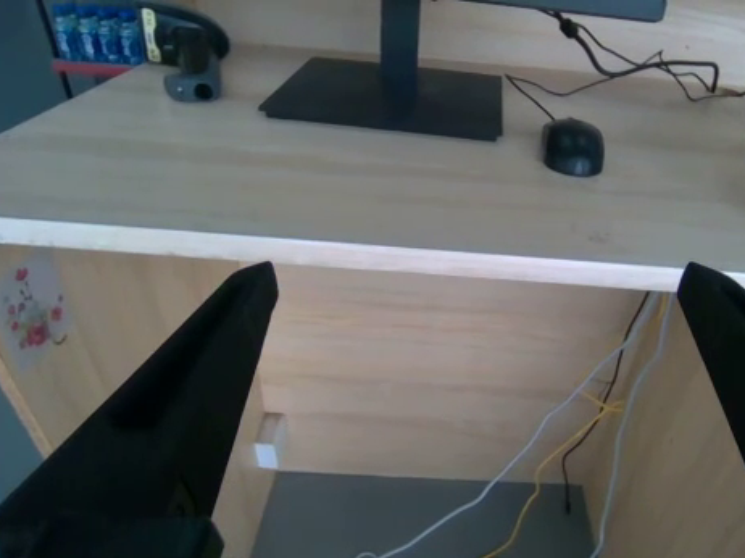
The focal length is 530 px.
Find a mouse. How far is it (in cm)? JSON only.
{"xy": [574, 142], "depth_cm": 44.3}
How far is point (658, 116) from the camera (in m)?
0.602
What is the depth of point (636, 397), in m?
0.974
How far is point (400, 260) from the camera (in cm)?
32.9
